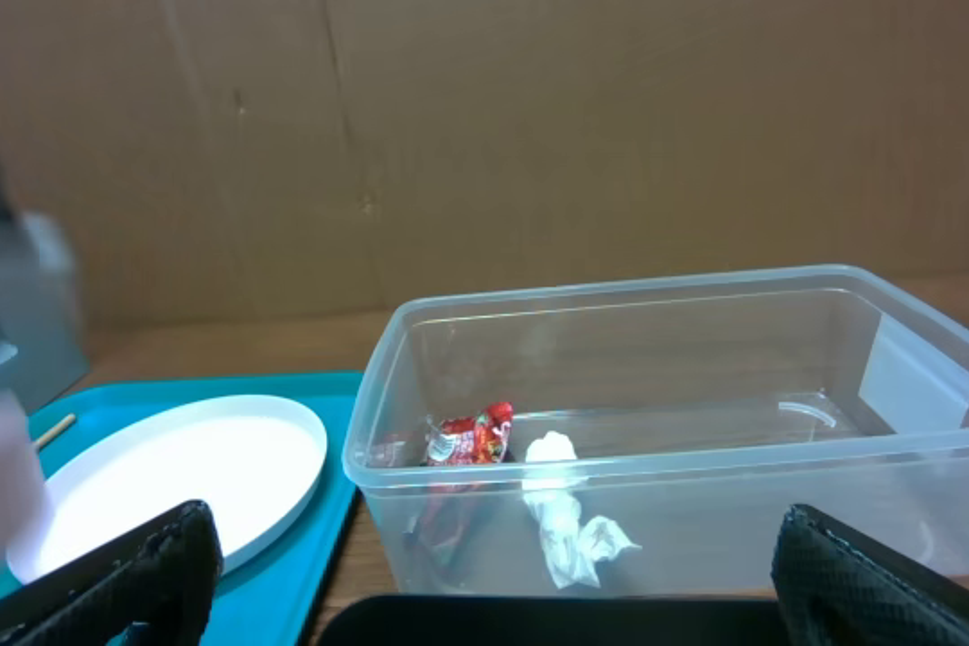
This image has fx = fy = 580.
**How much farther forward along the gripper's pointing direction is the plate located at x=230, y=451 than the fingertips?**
27.4cm

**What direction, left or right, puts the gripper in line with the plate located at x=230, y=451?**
left

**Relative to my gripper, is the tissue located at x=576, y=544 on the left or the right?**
right

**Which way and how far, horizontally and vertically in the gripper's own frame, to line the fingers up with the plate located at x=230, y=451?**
left: 19.5cm / down: 19.2cm

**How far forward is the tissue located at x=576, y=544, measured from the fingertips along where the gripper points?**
13.8cm

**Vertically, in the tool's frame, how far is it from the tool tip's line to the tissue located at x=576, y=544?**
down: 14.3cm

